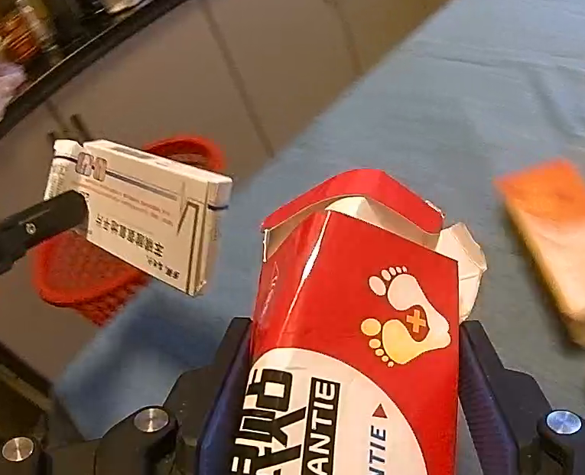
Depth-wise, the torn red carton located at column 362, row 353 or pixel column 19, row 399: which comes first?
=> The torn red carton located at column 362, row 353
